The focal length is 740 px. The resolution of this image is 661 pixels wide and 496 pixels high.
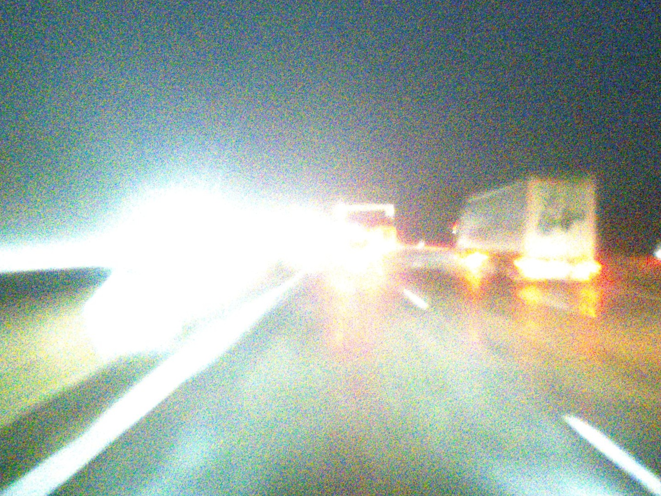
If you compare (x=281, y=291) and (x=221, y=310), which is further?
(x=281, y=291)

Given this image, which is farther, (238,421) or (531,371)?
(531,371)

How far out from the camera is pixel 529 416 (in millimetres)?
6594

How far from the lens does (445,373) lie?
8.88 meters

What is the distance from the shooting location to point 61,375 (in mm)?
7492

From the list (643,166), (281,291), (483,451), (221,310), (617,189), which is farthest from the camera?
(617,189)

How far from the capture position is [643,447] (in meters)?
5.54

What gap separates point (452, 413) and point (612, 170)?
21.7m

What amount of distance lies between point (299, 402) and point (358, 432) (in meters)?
1.17

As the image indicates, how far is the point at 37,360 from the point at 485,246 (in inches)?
1183

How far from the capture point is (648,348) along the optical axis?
1074 centimetres

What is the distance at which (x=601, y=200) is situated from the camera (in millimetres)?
26165

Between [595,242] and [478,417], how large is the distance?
69.8 ft

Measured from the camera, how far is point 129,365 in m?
9.14

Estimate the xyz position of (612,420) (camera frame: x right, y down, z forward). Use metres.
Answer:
(2.51, 1.46, 6.47)

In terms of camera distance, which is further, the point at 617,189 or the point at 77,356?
the point at 617,189

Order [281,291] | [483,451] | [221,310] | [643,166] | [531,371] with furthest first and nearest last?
[643,166] > [281,291] > [221,310] > [531,371] > [483,451]

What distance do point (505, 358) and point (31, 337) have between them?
5817 mm

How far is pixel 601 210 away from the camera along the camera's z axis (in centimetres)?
2618

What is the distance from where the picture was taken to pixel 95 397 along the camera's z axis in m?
7.37

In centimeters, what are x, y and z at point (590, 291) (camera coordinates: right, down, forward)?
(945, 150, 2641)

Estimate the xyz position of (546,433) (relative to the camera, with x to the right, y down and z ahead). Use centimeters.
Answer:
(176, 144, 595)

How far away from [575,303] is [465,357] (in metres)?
18.1
